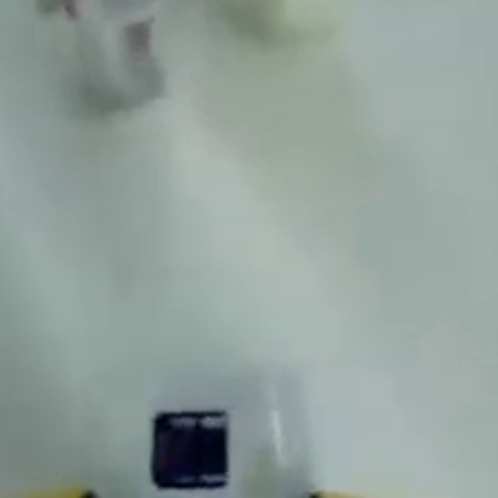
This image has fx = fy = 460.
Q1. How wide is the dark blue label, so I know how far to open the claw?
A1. Approx. 23 mm

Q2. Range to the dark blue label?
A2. Approx. 136 mm

